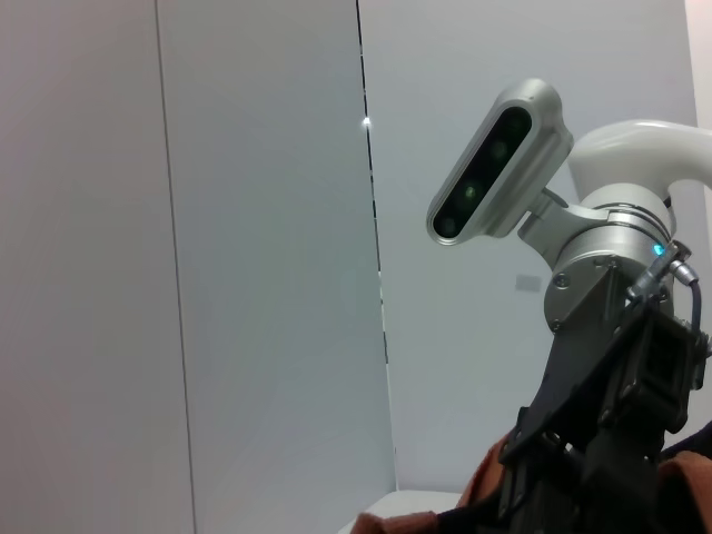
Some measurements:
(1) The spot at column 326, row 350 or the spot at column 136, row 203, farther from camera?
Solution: the spot at column 326, row 350
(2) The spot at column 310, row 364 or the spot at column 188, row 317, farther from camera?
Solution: the spot at column 310, row 364
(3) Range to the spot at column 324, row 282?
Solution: 78.3 cm
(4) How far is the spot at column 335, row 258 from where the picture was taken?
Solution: 81.1 cm
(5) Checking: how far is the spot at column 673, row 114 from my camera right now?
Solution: 77.3 cm
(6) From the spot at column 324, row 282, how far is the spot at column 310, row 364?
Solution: 9.9 cm
